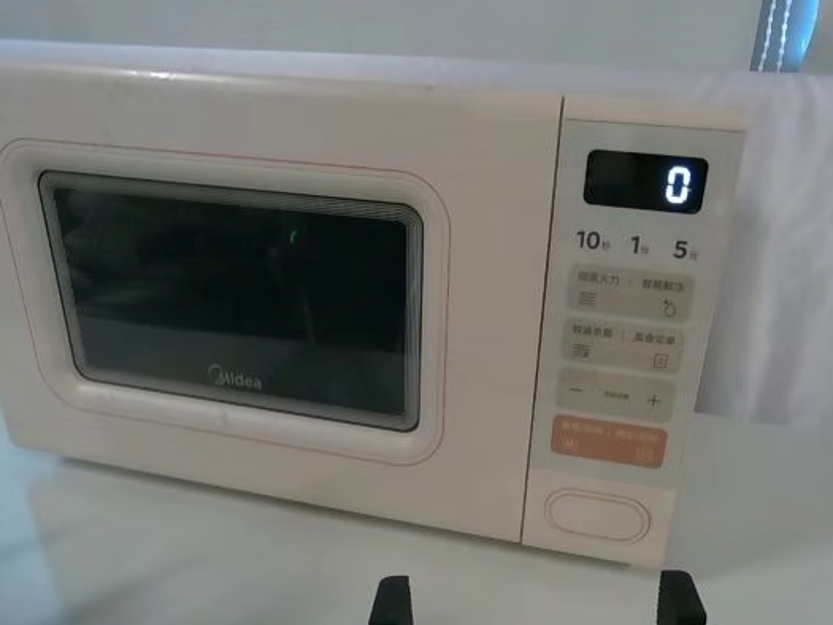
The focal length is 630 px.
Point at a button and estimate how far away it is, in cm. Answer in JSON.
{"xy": [606, 516], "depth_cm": 34.2}
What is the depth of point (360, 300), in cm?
33.0
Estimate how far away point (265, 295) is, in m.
0.340
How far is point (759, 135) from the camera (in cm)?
57.5
